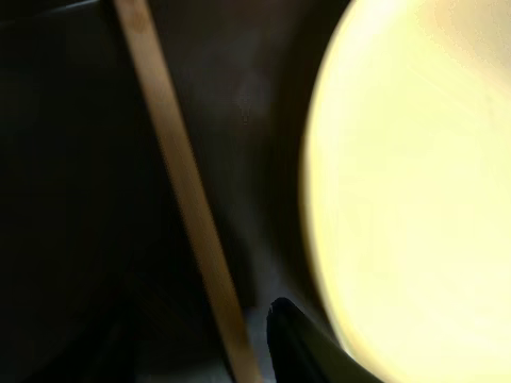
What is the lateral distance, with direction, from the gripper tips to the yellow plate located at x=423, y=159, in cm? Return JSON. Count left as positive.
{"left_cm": -8}
